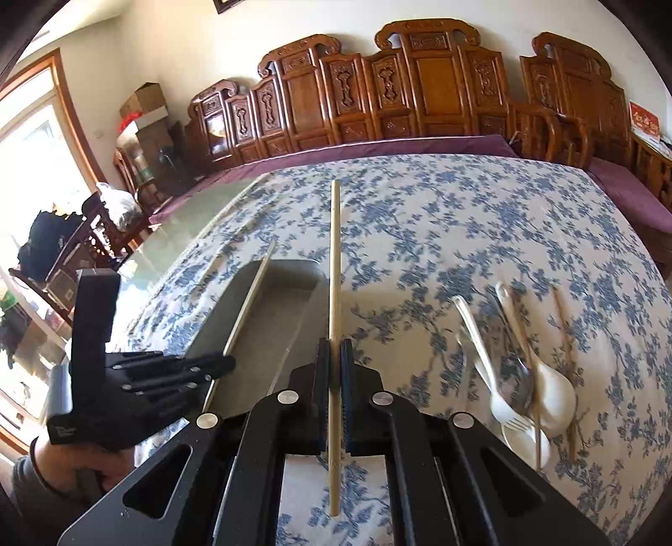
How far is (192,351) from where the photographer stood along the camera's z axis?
0.806 feet

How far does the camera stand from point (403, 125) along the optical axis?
3.489 ft

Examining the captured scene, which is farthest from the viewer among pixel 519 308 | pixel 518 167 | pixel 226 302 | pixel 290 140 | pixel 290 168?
pixel 290 140

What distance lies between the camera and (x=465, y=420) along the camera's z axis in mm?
65

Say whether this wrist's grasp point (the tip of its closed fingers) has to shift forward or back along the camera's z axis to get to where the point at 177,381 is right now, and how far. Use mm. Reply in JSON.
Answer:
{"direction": "forward", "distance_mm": 24}

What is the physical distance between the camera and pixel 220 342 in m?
0.283

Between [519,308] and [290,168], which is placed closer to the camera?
[519,308]

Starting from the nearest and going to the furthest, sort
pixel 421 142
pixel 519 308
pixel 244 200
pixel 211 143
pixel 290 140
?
pixel 519 308 < pixel 244 200 < pixel 421 142 < pixel 290 140 < pixel 211 143

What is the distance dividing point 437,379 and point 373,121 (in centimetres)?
126.9

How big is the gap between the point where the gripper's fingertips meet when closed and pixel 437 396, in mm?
132

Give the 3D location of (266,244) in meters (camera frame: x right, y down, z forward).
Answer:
(-0.122, -0.069, 0.450)

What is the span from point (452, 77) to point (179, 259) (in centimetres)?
131.7

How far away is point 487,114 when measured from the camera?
2.812 ft

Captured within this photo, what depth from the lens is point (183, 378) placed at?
0.525 ft

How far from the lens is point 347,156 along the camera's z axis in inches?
41.00

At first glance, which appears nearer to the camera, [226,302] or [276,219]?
[226,302]

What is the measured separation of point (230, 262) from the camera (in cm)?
44.2

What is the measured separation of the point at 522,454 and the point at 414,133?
1294 millimetres

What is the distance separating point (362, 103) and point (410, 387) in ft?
4.303

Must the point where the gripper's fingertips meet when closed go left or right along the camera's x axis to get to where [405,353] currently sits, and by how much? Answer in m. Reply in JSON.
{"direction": "right", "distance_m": 0.069}

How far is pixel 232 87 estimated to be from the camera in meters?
1.210

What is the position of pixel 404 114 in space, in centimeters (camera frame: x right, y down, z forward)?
(34.0, -82.1, 102.6)

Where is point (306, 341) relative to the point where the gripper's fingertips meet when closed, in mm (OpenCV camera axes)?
(-27, 18, 109)

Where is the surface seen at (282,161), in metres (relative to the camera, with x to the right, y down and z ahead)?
(-0.279, -0.647, 1.252)

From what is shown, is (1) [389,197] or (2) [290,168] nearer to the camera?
(1) [389,197]

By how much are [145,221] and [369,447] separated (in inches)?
77.96

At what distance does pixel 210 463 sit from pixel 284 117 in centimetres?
157.9
